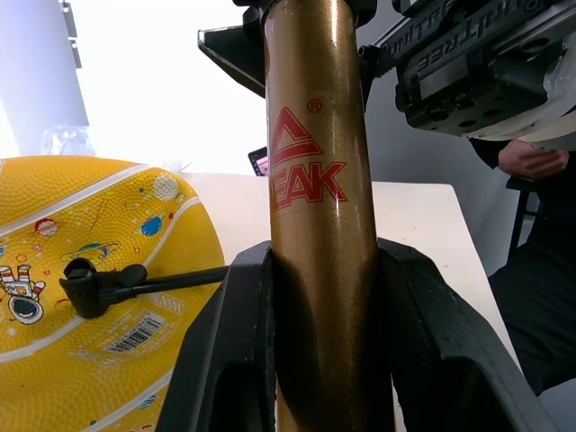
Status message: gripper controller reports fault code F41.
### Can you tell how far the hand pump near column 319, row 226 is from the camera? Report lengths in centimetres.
Maybe 8.1 cm.

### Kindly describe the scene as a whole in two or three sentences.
A glossy, gold-coloured cylinder with red lettering stands upright in the centre, between the dark fingers of a gripper. To its left is a yellow item printed with space-themed pictures, with a black rod-like part in front of it. A pale table lies behind, and part of a person in dark clothing is visible at the right.

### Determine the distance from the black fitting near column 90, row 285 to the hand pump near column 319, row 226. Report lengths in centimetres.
Looks like 13.6 cm.

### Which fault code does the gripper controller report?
The gripper controller reports fault code F41.

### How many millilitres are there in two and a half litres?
2,500 millilitres

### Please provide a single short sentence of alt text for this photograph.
A shiny gold cylinder with a red logo stands between black gripper fingers, beside a yellow patterned item.

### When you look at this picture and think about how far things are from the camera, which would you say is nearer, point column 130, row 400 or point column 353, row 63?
Point column 353, row 63 sits closer.

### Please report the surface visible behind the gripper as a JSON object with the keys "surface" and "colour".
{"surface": "table", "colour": "pale"}

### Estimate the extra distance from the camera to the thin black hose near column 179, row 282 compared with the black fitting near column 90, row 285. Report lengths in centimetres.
Approximately 2.6 cm.

